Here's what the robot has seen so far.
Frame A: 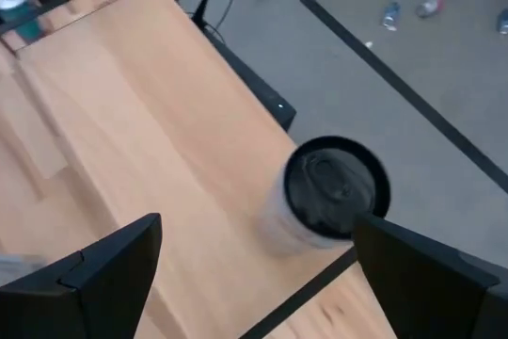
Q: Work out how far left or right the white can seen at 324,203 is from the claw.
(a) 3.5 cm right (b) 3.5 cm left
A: a
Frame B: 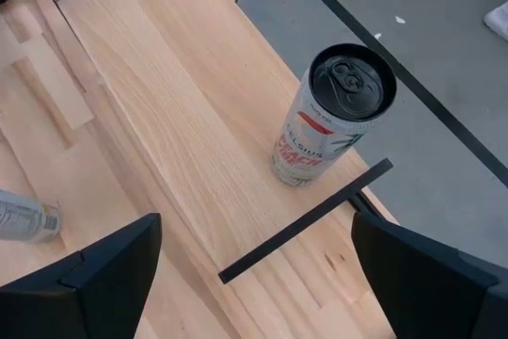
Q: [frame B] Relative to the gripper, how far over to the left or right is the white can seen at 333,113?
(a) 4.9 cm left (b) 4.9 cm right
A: b
